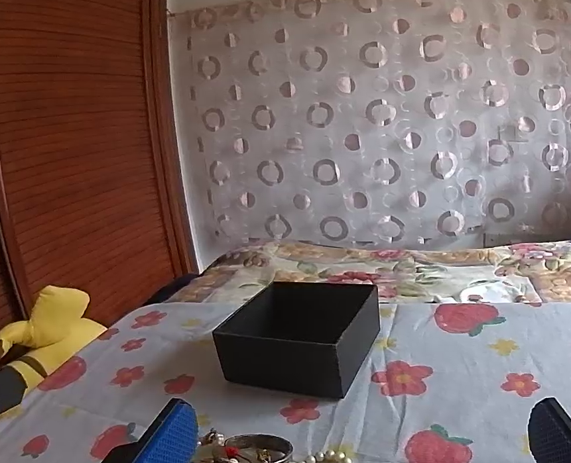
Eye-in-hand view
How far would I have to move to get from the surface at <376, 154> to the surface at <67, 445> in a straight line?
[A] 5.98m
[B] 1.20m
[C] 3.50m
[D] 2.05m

[D]

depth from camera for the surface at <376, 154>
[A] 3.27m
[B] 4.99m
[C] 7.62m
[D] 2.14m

[D]

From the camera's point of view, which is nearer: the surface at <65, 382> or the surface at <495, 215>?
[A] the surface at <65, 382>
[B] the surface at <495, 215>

[A]

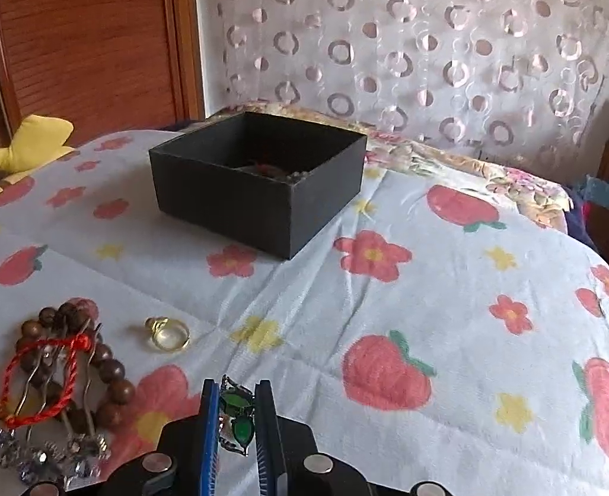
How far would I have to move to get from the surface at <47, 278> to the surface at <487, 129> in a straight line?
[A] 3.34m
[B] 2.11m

[B]

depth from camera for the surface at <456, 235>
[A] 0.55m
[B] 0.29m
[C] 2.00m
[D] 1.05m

[B]

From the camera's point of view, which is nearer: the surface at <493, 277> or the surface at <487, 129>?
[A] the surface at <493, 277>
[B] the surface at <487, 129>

[A]

